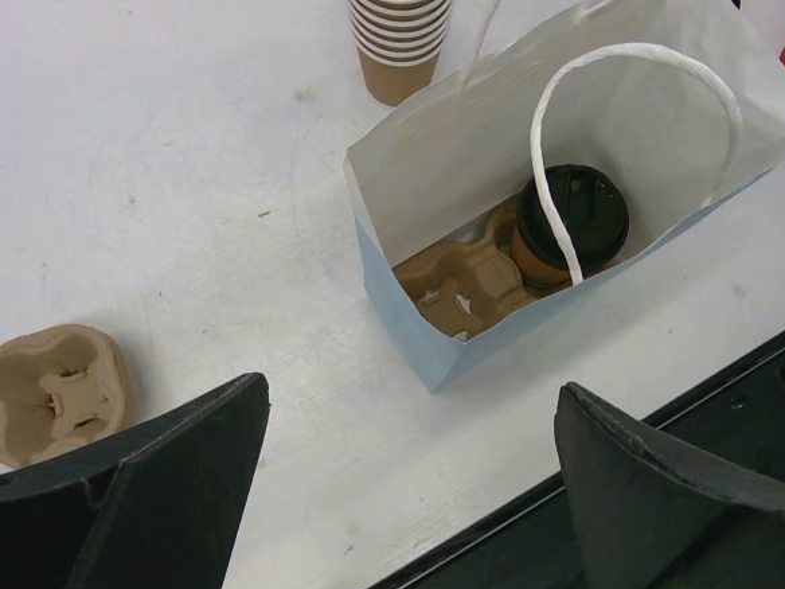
Input: do i go right to grab the bag at (446,158)?
Output: Yep
Input: Along the approach direction, how far is the bag at (446,158) past the fingertips (cm)? No need to be exact.
Output: 21 cm
Input: What distance lies between the brown pulp cup carrier at (67,400) and the tips of the gripper (cm)? No need to be exact.
Output: 42 cm
